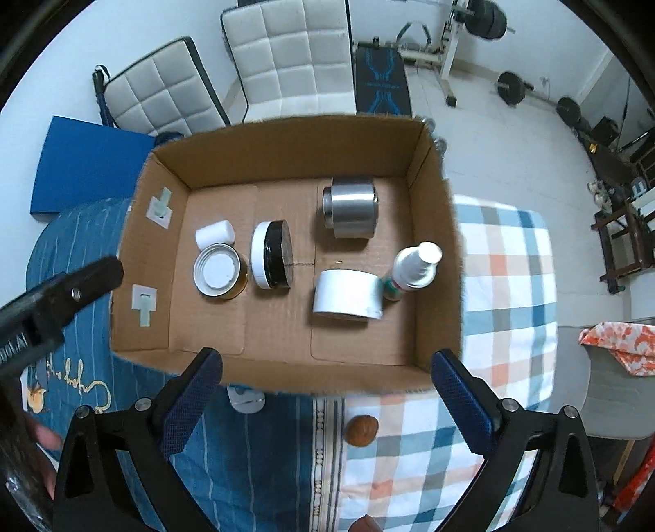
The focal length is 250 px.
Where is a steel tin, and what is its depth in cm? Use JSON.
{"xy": [352, 207], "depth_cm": 23.9}
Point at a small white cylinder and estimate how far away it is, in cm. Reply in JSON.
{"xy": [215, 233], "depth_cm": 28.9}
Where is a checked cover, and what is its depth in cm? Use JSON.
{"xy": [504, 287], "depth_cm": 27.8}
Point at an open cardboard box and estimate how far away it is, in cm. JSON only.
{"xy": [287, 141], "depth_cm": 25.7}
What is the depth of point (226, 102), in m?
0.679
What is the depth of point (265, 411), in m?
0.274
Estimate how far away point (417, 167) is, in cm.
25.9
